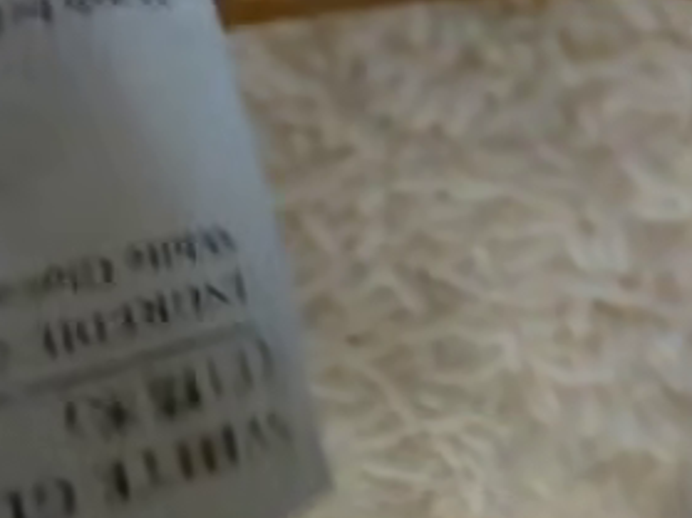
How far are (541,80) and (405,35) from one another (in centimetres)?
1.2

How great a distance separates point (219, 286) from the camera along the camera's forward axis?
0.066 metres

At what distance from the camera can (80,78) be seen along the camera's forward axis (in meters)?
0.061

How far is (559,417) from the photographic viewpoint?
75 millimetres

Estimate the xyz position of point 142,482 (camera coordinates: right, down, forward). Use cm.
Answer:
(-1.6, 1.8, 6.6)

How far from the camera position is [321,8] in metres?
0.066

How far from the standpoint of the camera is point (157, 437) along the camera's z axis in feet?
0.217

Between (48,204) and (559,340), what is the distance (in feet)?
0.149

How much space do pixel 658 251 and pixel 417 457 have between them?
2.9cm

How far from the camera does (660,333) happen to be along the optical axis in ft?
0.245

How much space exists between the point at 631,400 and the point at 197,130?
47mm

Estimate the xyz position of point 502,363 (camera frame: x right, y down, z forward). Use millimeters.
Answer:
(14, 9, 73)

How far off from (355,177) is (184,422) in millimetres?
25

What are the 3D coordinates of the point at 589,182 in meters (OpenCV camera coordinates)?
(0.021, -0.007, 0.070)

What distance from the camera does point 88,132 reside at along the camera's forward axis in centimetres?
6.2

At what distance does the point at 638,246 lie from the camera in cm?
7.2

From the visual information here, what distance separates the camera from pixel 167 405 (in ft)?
0.217
